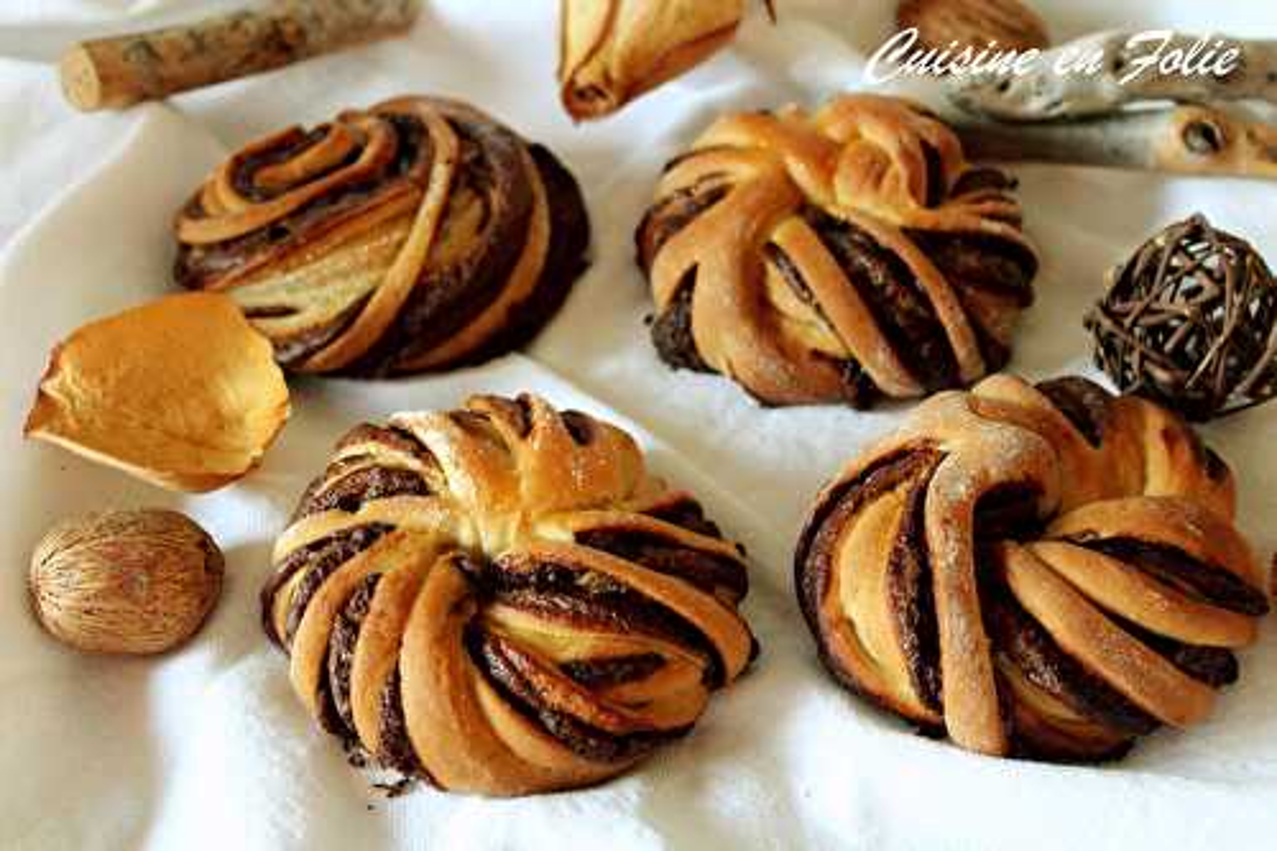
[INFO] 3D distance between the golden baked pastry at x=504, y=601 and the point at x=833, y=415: 0.110 meters
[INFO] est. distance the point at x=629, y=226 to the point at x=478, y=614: 0.162 meters
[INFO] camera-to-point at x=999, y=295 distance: 0.551 meters
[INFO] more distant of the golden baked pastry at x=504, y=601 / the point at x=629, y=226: the point at x=629, y=226
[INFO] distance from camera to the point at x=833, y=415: 0.550 meters
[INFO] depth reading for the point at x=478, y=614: 0.474 meters
